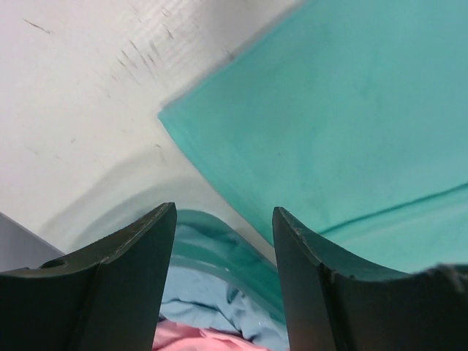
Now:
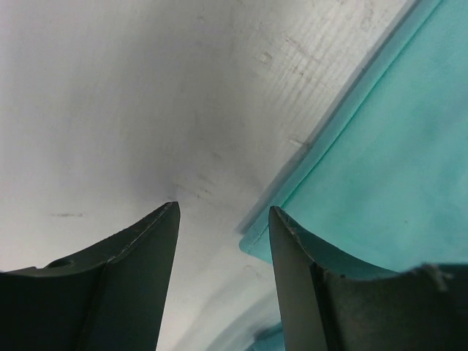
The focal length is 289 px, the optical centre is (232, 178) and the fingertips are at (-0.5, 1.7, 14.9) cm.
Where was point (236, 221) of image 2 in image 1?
[164, 96]
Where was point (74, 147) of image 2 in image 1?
out of view
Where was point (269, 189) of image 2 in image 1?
[195, 80]
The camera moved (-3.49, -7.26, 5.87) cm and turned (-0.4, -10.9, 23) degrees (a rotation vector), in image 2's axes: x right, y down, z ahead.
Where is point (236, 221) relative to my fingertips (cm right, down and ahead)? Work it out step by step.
Match in image 1: (164, 96)
Lens distortion: small
With the camera's turn undone = (164, 96) rotated by (0.4, 10.9, -23) degrees = (193, 118)
Shift in y = 118 − 221 = -103 px
Pixels from centre = 118 − 178 = -60 px
Depth = (focal length × move down − pixels from centre × move ahead) / shift = (289 × (-7.26) − (-60) × 5.87) / (-103) = (-2098.14 − (-352.2)) / (-103) = -1745.94 / (-103) = 17.0 cm
Right of the camera = (x − centre x) × depth / focal length = (236 − 232) × 17.0 / 289 = 0.2 cm
Down from the camera = (y − centre y) × depth / focal length = (221 − 178) × 17.0 / 289 = 2.5 cm
From the fingertips = (right, down, depth) − fingertips = (0.2, 2.5, 17.0) − (-0.5, 1.7, 14.9) = (0.7, 0.8, 2.1) cm
Between the fingers? no
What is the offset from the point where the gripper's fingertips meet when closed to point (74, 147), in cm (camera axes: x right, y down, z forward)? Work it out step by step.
Match in image 1: out of view, so can't triangulate
Estimated depth ≈ 13.8 cm
Right of the camera ≈ -7.7 cm
Down from the camera ≈ -1.5 cm
From the fingertips = (right, down, depth) − fingertips = (-7.7, -1.5, 13.8) − (-0.5, 1.7, 14.9) = (-7.2, -3.2, -1.1) cm
Between the fingers? no
